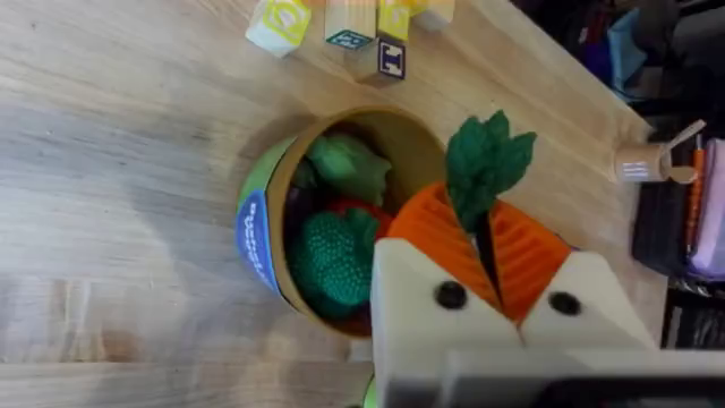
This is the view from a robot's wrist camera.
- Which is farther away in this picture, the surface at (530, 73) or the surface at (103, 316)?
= surface at (530, 73)
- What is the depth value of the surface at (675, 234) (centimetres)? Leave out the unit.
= 65.8
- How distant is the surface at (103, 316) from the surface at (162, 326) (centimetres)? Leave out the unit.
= 3.4
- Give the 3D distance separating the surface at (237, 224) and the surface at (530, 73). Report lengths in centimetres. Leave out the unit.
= 43.8
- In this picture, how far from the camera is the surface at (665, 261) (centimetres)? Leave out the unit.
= 65.4
